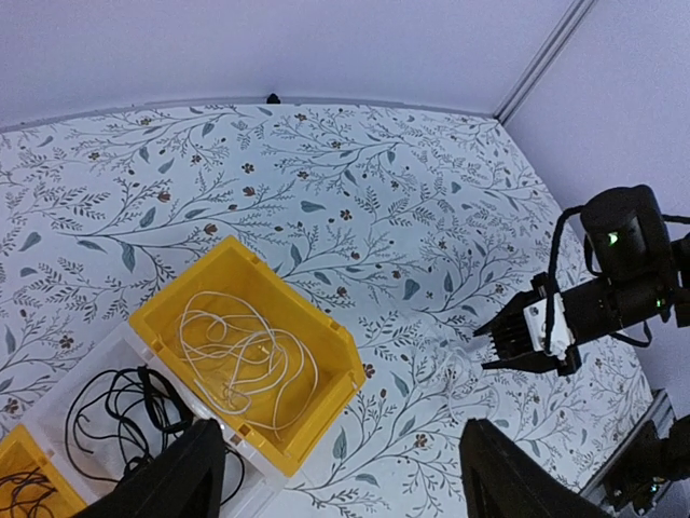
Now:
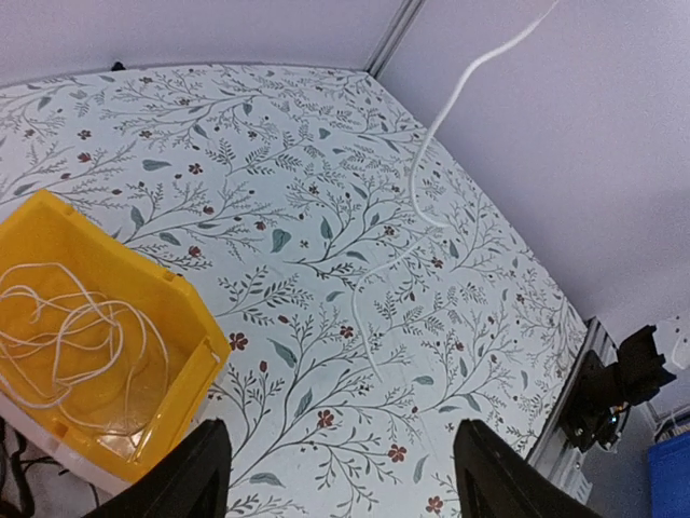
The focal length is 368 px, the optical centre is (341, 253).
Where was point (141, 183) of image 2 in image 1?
[300, 224]
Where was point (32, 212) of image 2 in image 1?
[223, 255]
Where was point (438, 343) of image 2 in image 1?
[519, 394]
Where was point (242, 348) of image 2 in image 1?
[369, 376]
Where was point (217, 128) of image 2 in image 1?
[364, 176]
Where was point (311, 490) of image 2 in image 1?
[397, 493]
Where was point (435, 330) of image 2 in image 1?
[519, 382]
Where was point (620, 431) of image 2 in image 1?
[656, 501]
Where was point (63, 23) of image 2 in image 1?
[225, 55]
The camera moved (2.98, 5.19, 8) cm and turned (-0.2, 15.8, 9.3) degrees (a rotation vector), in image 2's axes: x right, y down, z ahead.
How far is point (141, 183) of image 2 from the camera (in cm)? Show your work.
Match in image 1: (300, 224)
Lens distortion: too large to triangulate
Estimated depth ≈ 33.2 cm
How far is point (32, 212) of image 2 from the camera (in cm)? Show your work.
Match in image 1: (223, 255)
Lens distortion: too large to triangulate
Estimated depth ≈ 18.6 cm
